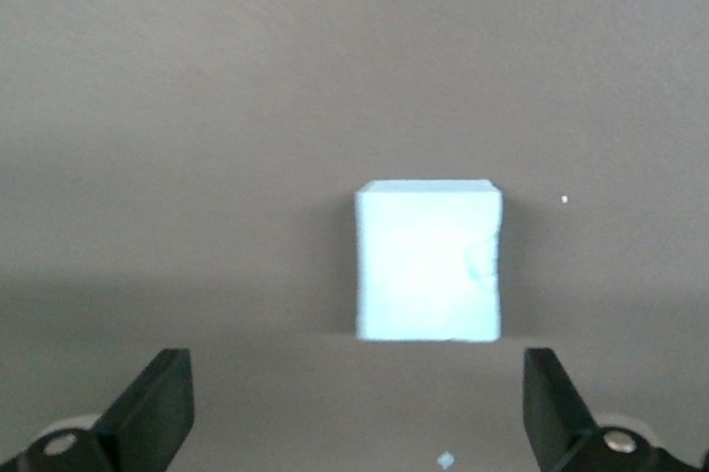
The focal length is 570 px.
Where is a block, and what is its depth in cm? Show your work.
Pixel: (429, 260)
Endpoints: (357, 261), (497, 261)
Apparent span = 497 − 357 = 140 px
Actual span ≈ 5.8 cm
Depth = focal length × actual span / apparent span = 570 × 5.8 / 140 = 23.6 cm
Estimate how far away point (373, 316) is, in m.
0.24
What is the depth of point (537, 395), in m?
0.14
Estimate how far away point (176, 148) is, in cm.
29.8
